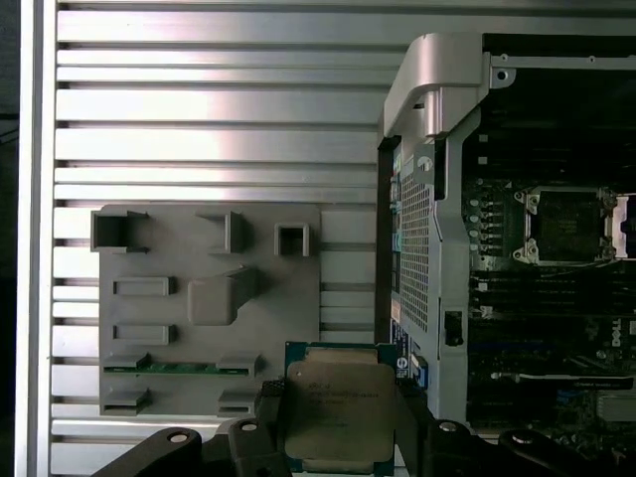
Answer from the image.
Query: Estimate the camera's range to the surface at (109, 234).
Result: roughly 37.0 cm
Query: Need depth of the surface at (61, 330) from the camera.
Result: roughly 39.5 cm
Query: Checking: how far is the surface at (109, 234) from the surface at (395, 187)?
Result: roughly 27.0 cm
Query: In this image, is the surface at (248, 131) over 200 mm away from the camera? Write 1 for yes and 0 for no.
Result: 1
